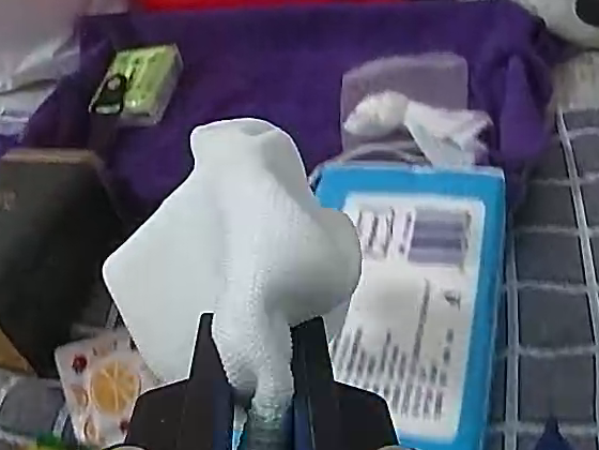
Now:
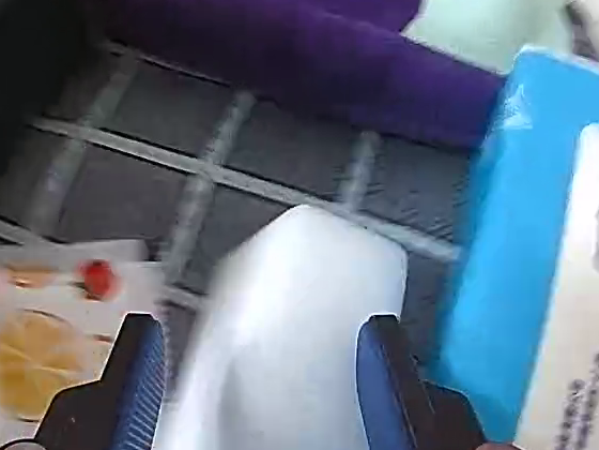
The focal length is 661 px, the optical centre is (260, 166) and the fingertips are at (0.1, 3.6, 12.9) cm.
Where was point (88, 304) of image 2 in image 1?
[137, 352]
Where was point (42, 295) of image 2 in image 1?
[114, 355]
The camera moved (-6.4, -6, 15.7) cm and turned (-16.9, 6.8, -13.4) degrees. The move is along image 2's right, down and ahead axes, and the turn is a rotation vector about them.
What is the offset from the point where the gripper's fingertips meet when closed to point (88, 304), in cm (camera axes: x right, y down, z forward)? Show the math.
In image 1: (137, 352)
Lens distortion: small
Without the rotation = (137, 352) rotated by (16.9, -6.8, 13.4) degrees = (41, 114)
Disparity in y = 114 - 304 = -190 px
Pixels from centre = 114 - 166 = -52 px
Depth = (focal length * move down - pixels from centre * move ahead) / disparity = (661 * (-6) - (-52) * 15.7) / (-190) = (-3966 - (-816.4)) / (-190) = -3149.6 / (-190) = 16.6 cm
Right of the camera ≈ -4.5 cm
Down from the camera ≈ 3.6 cm
Offset = (right, down, depth) - fingertips = (-4.5, 3.6, 16.6) - (0.1, 3.6, 12.9) = (-4.6, 0.0, 3.7) cm
Between the fingers? no
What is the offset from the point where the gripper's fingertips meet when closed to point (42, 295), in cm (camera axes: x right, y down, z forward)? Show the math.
In image 1: (114, 355)
Lens distortion: noticeable, but triangulation still works here
Without the rotation = (114, 355) rotated by (16.9, -6.8, 13.4) degrees = (18, 112)
Disparity in y = 112 - 295 = -183 px
Pixels from centre = 112 - 166 = -54 px
Depth = (focal length * move down - pixels from centre * move ahead) / disparity = (661 * (-6) - (-54) * 15.7) / (-183) = (-3966 - (-847.8)) / (-183) = -3118.2 / (-183) = 17.0 cm
Right of the camera ≈ -5.9 cm
Down from the camera ≈ 3.5 cm
Offset = (right, down, depth) - fingertips = (-5.9, 3.5, 17.0) - (0.1, 3.6, 12.9) = (-6.0, -0.1, 4.1) cm
Between the fingers? no
